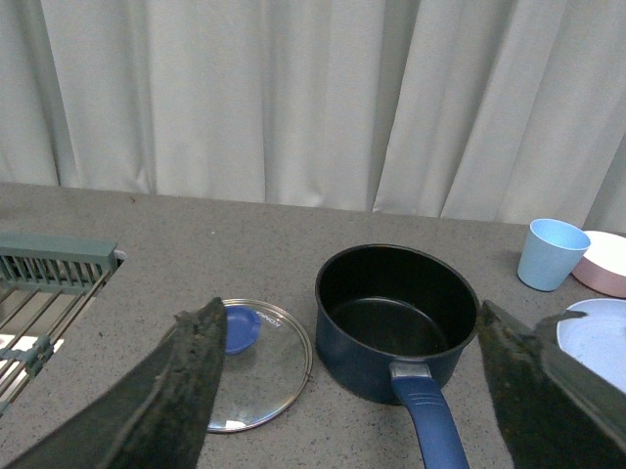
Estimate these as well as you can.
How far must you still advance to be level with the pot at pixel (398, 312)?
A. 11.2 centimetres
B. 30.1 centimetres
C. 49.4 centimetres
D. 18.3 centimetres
B.
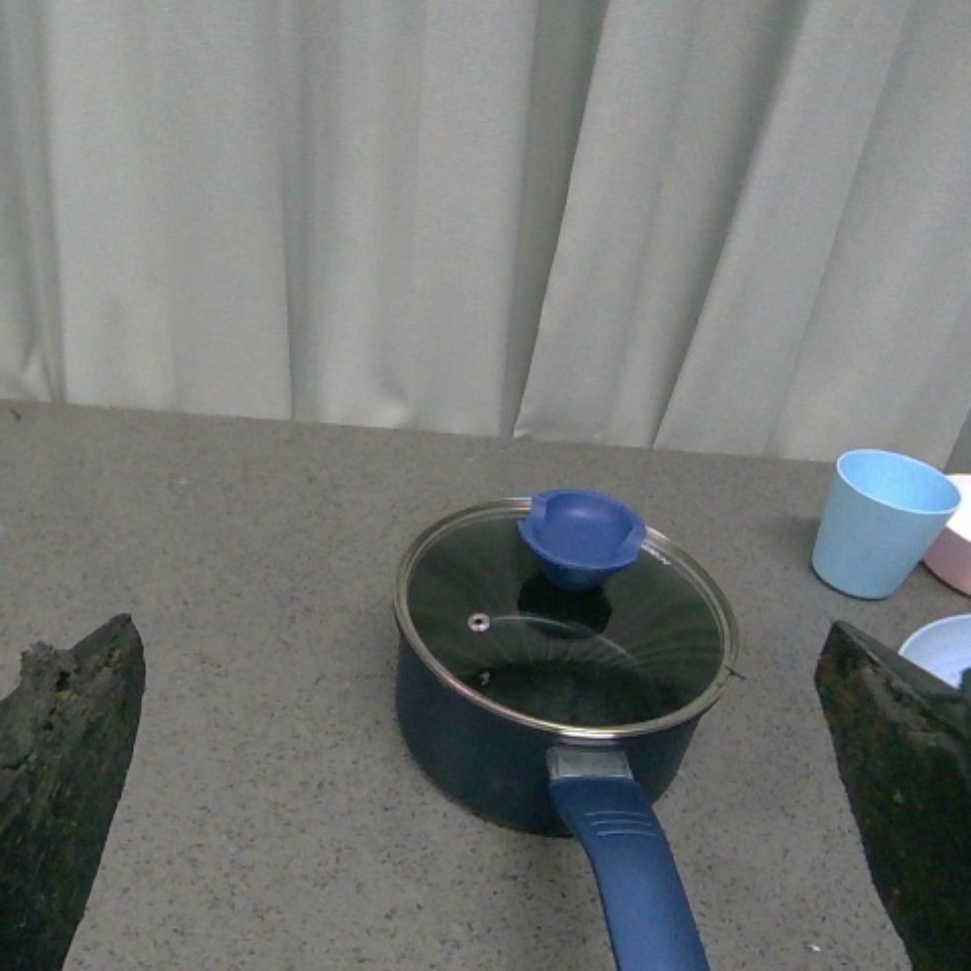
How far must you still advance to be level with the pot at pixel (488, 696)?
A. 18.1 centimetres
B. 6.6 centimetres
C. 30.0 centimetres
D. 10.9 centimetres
A.
